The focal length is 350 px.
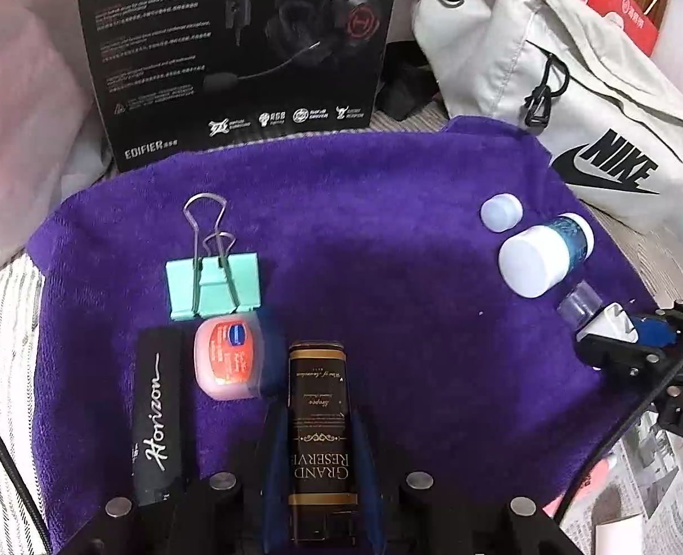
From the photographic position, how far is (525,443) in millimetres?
129

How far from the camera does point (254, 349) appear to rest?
12.0 cm

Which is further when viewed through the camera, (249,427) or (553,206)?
(553,206)

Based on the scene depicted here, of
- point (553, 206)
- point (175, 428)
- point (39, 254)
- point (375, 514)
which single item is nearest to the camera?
point (375, 514)

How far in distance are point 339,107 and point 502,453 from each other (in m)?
0.26

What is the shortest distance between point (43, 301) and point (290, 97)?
21.0 centimetres

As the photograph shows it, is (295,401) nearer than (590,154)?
Yes

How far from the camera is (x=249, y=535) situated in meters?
0.05

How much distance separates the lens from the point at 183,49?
16.7 cm

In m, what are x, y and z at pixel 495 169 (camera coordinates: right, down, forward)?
(0.118, -0.086, 0.238)

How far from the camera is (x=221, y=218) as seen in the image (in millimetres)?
179

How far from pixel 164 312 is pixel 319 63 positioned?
20.0 centimetres

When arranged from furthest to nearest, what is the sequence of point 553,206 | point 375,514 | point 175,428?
point 553,206 > point 175,428 > point 375,514

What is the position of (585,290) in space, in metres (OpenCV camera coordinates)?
(0.140, 0.002, 0.161)

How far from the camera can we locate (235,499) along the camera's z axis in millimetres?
64

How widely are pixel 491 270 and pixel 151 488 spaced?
0.20 meters

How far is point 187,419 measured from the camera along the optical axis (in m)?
0.11

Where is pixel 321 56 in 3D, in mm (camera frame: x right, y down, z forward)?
(-11, -162, 213)

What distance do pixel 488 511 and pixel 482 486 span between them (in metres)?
0.07

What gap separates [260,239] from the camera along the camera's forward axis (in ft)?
0.59

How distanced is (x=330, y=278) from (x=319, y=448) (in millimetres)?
86

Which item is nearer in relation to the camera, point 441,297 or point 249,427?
point 249,427

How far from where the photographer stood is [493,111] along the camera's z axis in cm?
24.0
